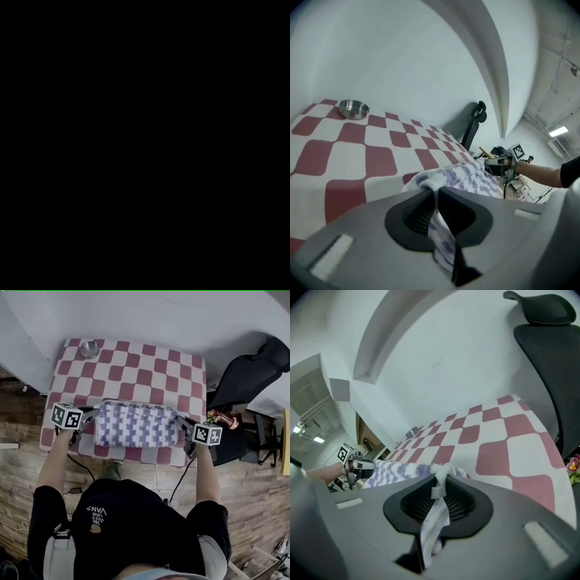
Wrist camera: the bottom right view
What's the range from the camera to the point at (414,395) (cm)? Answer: Its depth is about 56 cm.
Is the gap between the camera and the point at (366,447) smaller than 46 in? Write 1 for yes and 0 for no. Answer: 0
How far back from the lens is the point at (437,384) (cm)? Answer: Approximately 45 cm.
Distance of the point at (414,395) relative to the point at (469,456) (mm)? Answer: 546 mm or so.
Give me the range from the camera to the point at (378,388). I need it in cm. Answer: Close to 67 cm.
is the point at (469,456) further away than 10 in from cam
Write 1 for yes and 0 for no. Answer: 0
